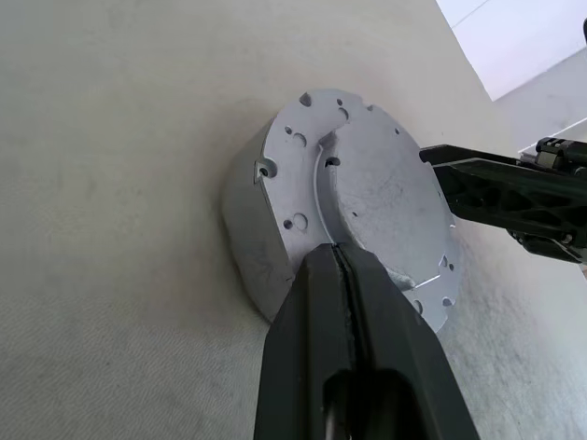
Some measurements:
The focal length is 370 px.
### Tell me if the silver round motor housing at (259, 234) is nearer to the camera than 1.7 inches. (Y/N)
N

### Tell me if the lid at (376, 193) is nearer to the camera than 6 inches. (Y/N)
Y

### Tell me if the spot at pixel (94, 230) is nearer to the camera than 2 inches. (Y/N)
N

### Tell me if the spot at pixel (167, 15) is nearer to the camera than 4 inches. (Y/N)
N

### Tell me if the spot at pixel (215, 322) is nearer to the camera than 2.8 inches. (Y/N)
N

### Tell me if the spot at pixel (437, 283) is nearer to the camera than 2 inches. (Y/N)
N

